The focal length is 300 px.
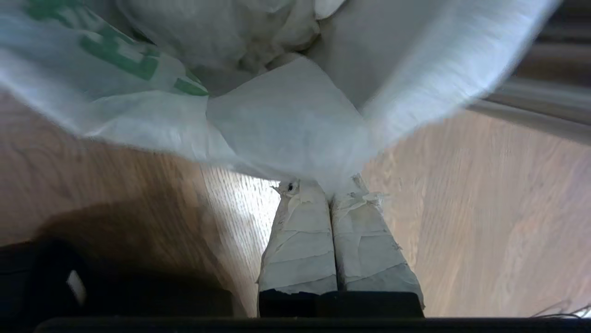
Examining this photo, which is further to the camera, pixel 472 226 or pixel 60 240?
pixel 472 226

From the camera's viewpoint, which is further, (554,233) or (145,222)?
(554,233)

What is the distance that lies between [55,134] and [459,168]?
64.5 cm

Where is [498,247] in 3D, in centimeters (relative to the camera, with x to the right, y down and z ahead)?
(48.5, 19.1, 71.3)

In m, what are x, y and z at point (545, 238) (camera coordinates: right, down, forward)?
(0.633, 0.181, 0.757)

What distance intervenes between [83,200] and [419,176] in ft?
1.766

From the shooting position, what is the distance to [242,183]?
46.0 centimetres

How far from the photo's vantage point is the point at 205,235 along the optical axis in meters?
0.479

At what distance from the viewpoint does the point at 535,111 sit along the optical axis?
0.324 metres

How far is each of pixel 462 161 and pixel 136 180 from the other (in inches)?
22.03

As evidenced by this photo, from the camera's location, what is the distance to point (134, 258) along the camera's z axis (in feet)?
1.507

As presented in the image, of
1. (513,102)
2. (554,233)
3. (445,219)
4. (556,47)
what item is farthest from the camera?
(554,233)

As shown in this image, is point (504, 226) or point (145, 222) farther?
point (504, 226)

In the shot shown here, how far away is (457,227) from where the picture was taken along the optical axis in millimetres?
642

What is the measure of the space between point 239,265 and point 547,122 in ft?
1.570

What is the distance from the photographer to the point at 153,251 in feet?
1.521

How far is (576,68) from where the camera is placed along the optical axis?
269mm

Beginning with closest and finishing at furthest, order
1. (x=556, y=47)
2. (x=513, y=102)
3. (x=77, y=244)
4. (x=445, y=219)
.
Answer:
1. (x=556, y=47)
2. (x=513, y=102)
3. (x=77, y=244)
4. (x=445, y=219)

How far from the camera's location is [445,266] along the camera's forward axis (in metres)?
0.685

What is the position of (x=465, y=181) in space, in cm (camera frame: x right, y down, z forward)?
(33.4, 2.8, 59.3)

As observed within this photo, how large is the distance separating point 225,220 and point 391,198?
0.303 metres

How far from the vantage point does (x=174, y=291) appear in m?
0.456

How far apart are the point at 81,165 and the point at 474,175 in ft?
2.185
